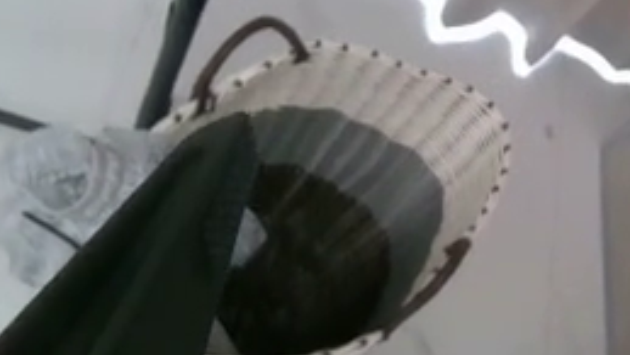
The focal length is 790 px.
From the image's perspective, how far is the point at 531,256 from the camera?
146.9cm

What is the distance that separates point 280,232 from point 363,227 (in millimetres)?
140

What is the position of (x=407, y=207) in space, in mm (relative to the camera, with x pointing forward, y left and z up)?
(1158, -139, -45)

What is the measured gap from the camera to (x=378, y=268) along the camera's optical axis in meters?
1.197

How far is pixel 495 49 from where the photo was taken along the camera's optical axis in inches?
64.43

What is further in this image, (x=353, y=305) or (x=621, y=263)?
(x=621, y=263)

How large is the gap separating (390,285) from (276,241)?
0.732 ft

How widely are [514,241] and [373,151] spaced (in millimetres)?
484

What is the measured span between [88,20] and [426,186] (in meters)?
0.634

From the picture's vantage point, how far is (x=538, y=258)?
1.469 meters

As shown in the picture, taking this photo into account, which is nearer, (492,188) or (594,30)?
(492,188)

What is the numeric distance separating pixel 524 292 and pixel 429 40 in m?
0.544

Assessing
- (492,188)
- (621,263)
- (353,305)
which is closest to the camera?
(492,188)

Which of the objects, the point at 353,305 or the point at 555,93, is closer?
the point at 353,305

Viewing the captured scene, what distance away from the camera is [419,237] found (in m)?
1.116

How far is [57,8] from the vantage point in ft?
4.459

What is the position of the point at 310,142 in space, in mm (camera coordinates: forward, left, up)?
(1133, 1, 50)

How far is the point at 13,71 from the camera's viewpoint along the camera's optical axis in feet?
4.254

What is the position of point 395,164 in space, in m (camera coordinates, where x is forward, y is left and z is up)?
(1.127, -0.118, 0.019)

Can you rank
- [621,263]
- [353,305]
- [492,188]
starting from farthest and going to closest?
[621,263], [353,305], [492,188]

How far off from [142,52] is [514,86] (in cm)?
73.9

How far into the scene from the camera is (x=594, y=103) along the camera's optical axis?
5.512 feet

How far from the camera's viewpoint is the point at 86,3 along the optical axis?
4.520 feet
